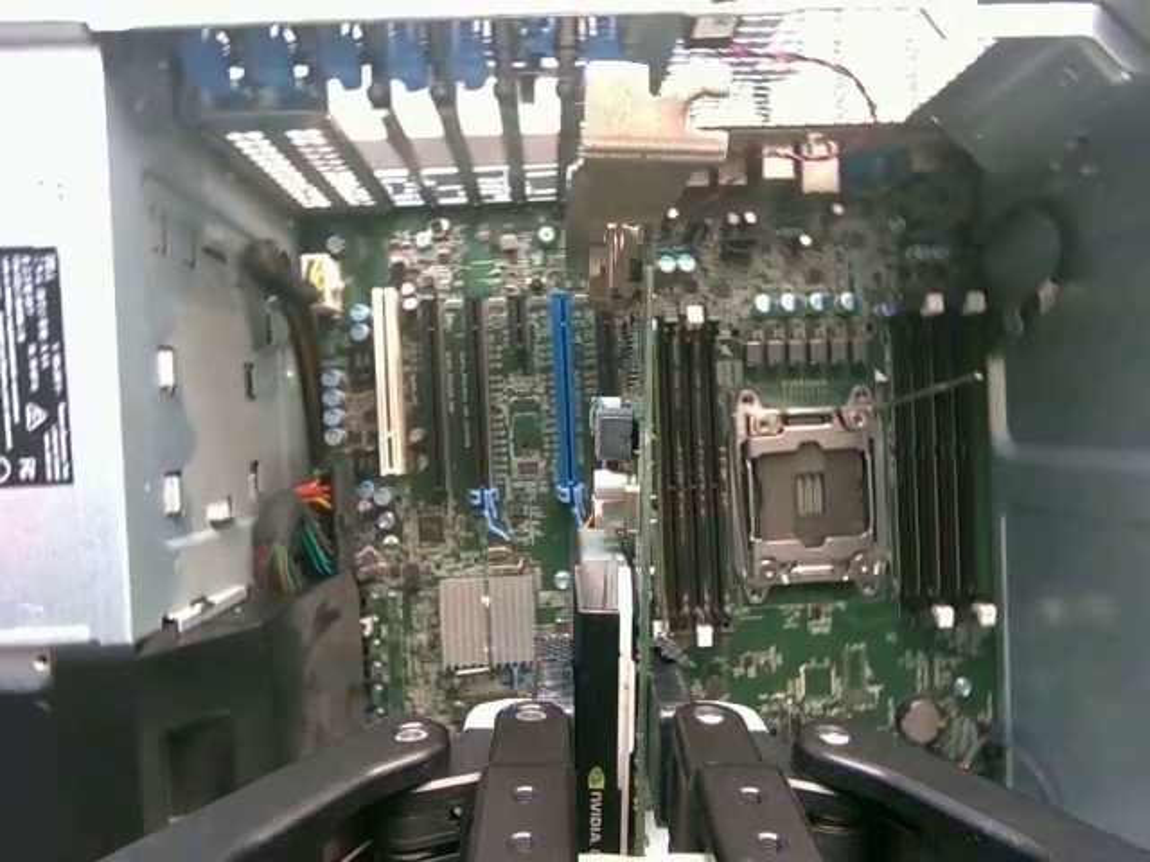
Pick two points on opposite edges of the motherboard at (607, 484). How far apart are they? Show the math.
Physical size ≈ 30.4 cm
Endpoints: (356, 509), (986, 448)
Size in pixels = √((986 − 356)² + (509 − 448)²) = 633 px
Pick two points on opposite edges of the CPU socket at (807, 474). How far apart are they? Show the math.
Physical size ≈ 8.4 cm
Endpoints: (805, 408), (811, 582)
Size in pixels = √((811 − 805)² + (582 − 408)²) = 174 px
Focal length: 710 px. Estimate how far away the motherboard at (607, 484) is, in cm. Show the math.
Distance = focal length × physical size ÷ size in pixels = 710 × 30.4 ÷ 633 = 34.1 cm
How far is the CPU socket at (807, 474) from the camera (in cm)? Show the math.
Distance = focal length × physical size ÷ size in pixels = 710 × 8.4 ÷ 174 = 34.3 cm
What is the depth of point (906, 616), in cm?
34.6
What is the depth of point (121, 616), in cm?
19.0
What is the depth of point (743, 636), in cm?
34.3
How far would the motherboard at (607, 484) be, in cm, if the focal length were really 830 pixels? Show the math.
Distance = focal length × physical size ÷ size in pixels = 830 × 30.4 ÷ 633 = 39.9 cm
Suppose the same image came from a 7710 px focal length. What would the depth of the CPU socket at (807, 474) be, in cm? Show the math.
Distance = focal length × physical size ÷ size in pixels = 7710 × 8.4 ÷ 174 = 372.2 cm
